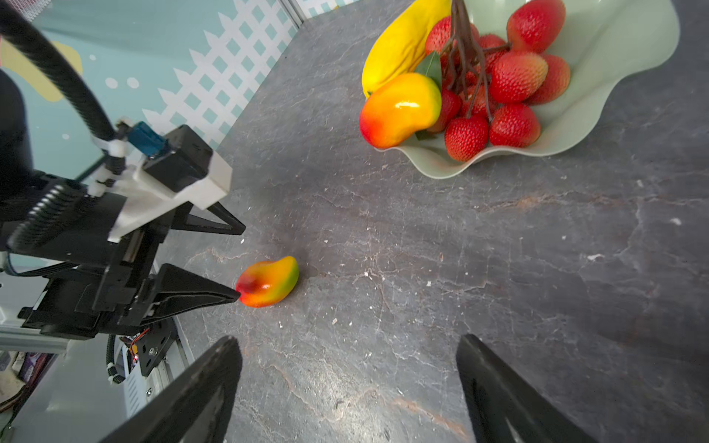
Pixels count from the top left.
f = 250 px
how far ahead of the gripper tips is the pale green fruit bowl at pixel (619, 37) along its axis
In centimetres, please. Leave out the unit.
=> 15.6
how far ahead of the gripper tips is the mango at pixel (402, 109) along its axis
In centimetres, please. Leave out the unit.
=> 15.4
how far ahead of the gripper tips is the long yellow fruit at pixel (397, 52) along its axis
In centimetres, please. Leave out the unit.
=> 22.4
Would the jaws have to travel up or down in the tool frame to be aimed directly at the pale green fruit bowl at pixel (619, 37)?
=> up
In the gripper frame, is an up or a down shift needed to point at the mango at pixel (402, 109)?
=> up
